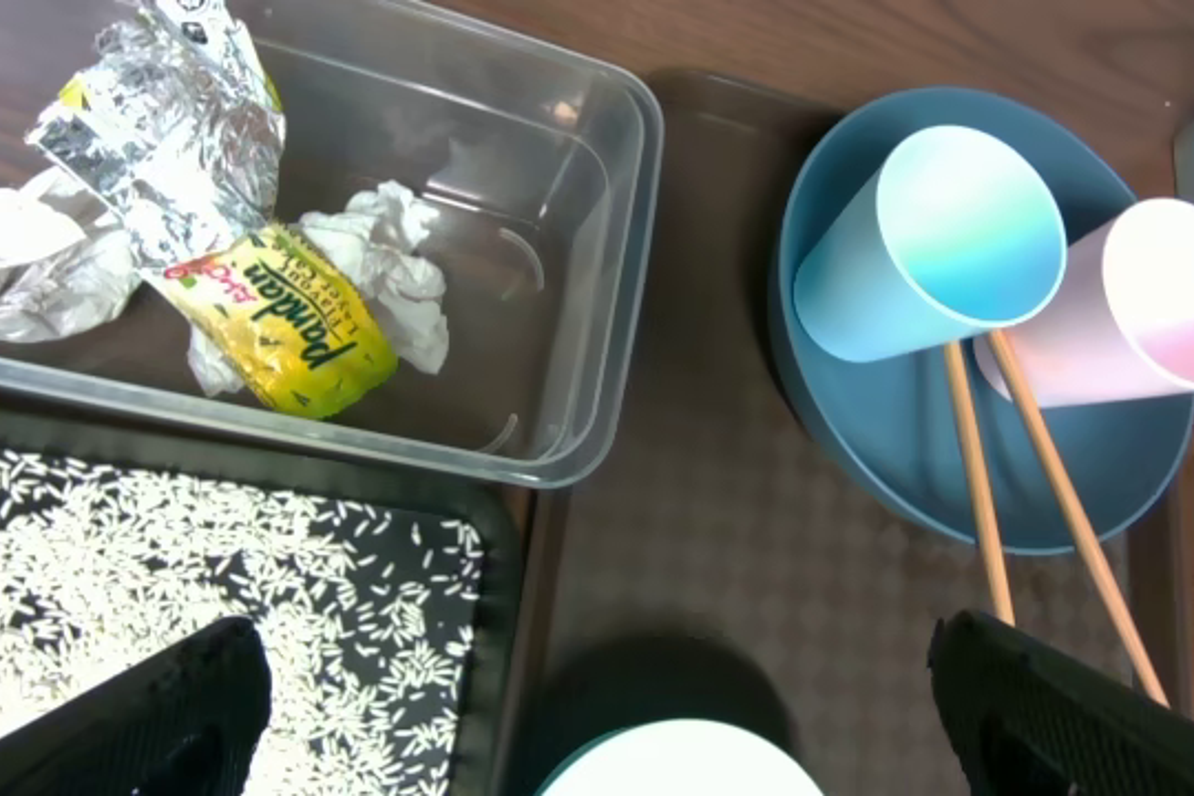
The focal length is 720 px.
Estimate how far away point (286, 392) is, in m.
0.248
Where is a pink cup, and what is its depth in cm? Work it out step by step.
Position in the image: (1153, 328)
Endpoints: (1127, 211), (1146, 395)
Size in the image = √((1146 - 1127)² + (395 - 211)²) = 185 px
Actual size ≈ 7.0 cm
Distance = focal length × actual size / size in the image = 720 × 7.0 / 185 = 27.2 cm
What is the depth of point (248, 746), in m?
0.091
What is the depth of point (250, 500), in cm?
25.5
